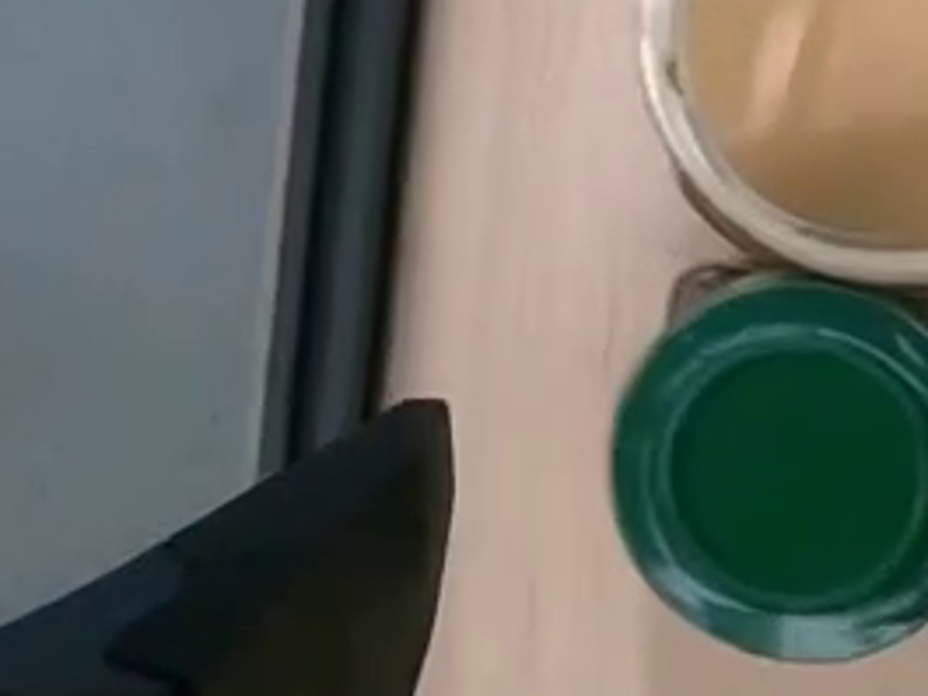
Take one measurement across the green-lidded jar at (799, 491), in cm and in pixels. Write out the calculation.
Physical size ~ 4.3 cm
Endpoints: (768, 654), (839, 283)
Size in pixels = sqrt((839 - 768)**2 + (654 - 283)**2) = 378 px
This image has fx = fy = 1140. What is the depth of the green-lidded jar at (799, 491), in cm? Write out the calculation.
Distance = focal length * physical size / size in pixels = 1140 * 4.3 / 378 = 13.0 cm
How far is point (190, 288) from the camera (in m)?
0.251
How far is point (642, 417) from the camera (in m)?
0.130
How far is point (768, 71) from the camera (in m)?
0.124
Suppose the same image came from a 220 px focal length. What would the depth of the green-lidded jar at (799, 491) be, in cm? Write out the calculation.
Distance = focal length * physical size / size in pixels = 220 * 4.3 / 378 = 2.5 cm
